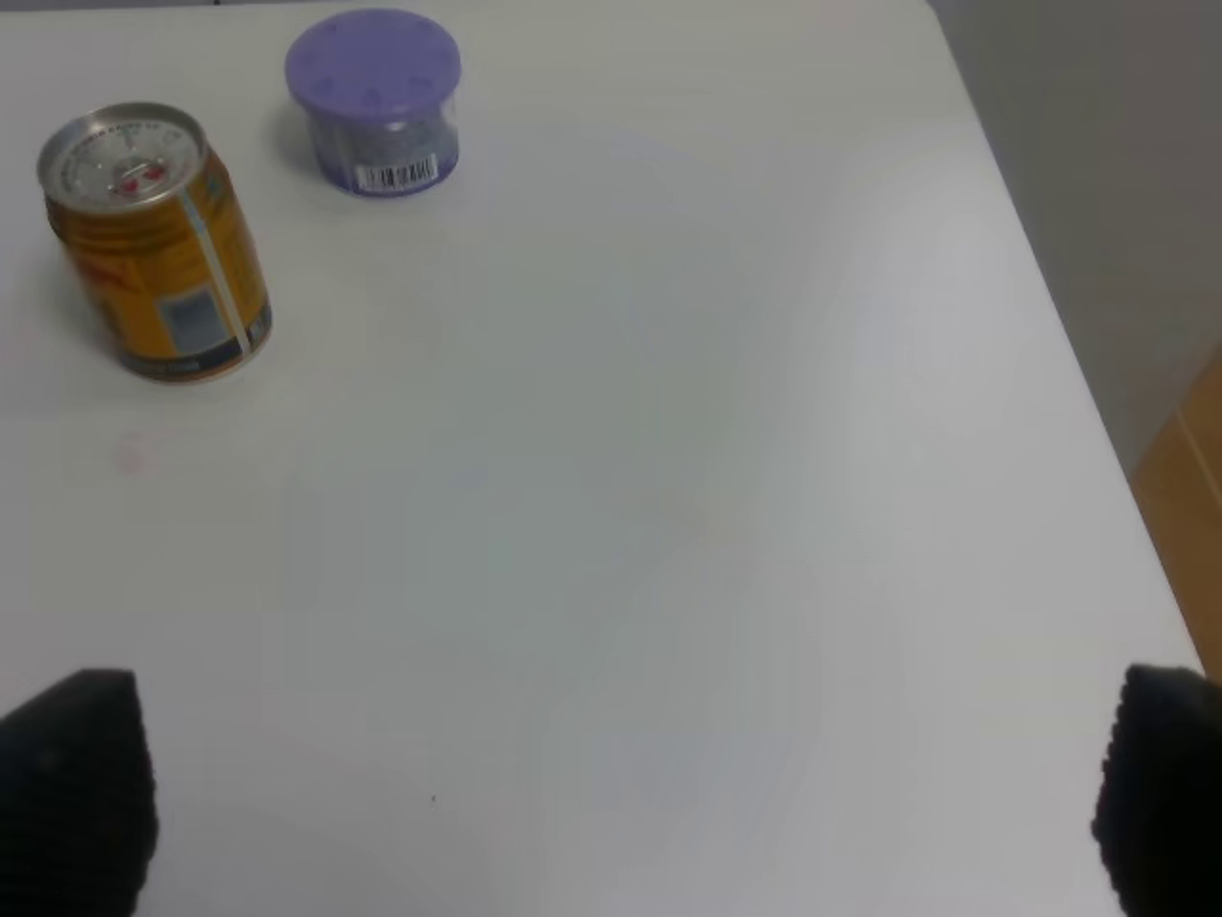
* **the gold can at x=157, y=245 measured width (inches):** 2.6
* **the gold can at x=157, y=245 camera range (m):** 0.415
